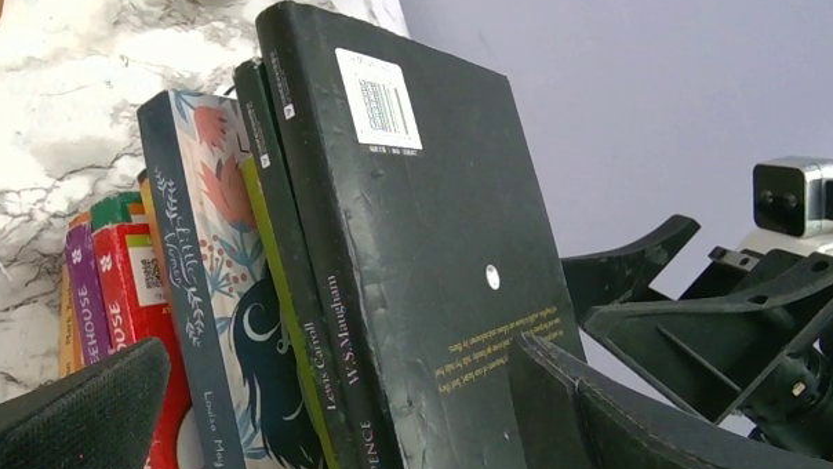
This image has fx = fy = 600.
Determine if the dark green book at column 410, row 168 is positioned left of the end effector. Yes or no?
No
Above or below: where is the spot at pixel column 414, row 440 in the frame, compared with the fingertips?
Below
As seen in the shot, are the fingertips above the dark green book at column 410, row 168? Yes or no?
No
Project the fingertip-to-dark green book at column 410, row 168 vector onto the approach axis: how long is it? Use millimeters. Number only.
75
